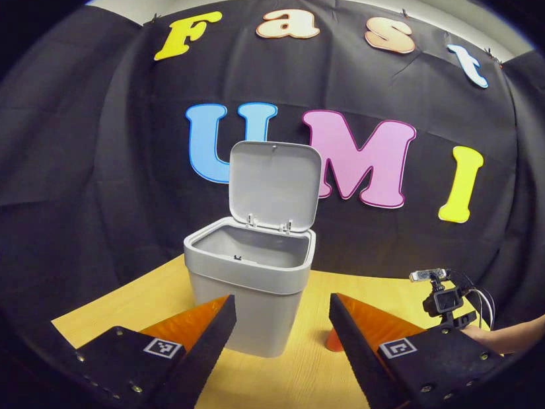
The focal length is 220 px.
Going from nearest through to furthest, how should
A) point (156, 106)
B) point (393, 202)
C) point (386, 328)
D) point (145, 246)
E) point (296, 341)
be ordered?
point (386, 328)
point (296, 341)
point (393, 202)
point (156, 106)
point (145, 246)

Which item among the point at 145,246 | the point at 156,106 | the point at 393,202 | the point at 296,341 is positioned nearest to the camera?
the point at 296,341

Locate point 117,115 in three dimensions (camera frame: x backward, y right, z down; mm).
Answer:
(-638, -665, -419)

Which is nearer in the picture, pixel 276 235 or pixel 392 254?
pixel 276 235

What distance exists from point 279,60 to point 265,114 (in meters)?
0.238

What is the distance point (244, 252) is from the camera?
523mm

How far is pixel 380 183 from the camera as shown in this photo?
1.964 feet

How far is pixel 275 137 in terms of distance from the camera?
25.58 inches

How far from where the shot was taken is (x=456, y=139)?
47.8cm

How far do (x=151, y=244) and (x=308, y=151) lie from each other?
947 millimetres

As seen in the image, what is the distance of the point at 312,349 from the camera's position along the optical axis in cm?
37.9

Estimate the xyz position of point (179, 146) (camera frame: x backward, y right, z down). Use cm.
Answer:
(-74.0, -36.6, -25.5)

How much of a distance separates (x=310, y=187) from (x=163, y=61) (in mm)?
925

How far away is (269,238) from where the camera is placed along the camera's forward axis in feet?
1.577

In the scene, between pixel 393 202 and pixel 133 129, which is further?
pixel 133 129

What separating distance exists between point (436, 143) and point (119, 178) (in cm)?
123.1

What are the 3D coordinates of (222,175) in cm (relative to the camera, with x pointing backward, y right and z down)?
(-72.0, -17.7, -11.5)

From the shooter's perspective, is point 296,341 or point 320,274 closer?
point 296,341

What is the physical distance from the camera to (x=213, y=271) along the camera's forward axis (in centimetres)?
29.1

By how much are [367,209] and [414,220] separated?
182 millimetres

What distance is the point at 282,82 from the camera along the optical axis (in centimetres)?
58.5

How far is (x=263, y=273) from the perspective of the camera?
268mm

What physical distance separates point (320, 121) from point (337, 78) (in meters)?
0.182
